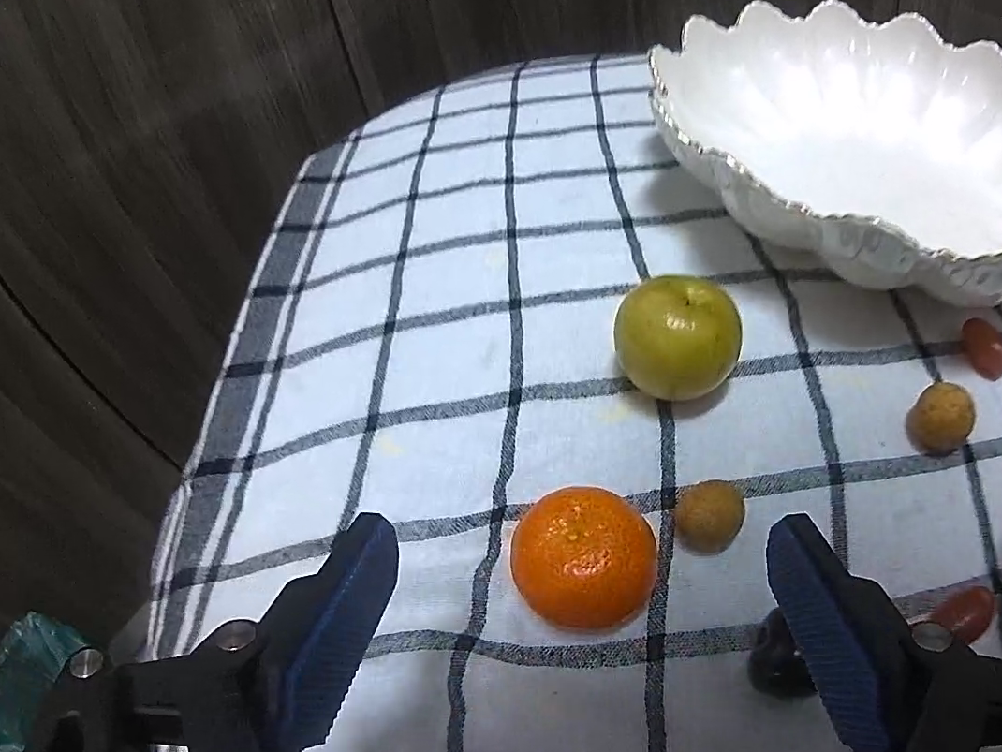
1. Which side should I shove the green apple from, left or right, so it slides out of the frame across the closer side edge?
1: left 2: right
1: left
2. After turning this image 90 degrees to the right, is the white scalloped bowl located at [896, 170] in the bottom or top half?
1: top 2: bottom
2: bottom
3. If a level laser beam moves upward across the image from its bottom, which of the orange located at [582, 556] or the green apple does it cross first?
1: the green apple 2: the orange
2: the orange
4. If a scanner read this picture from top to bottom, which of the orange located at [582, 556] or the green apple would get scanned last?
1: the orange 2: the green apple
1: the orange
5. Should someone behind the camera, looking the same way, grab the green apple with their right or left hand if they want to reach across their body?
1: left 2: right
1: left
